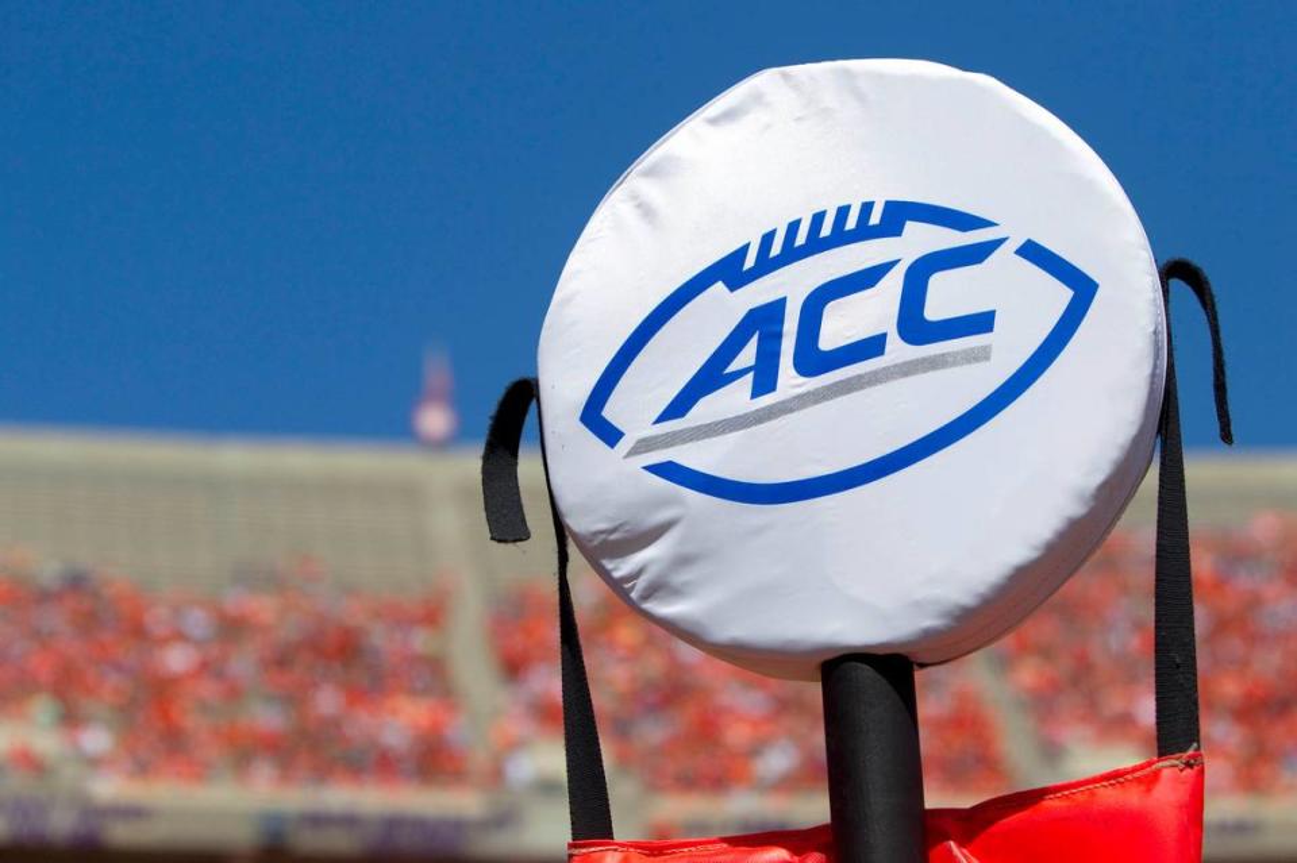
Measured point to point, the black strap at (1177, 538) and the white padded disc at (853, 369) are 0.7 ft apart.
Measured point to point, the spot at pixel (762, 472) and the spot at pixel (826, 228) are 0.5 ft apart.
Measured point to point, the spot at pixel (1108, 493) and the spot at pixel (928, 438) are 0.3 ft apart.
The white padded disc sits 5.4 ft from the camera.
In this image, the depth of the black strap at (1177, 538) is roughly 5.4 ft.
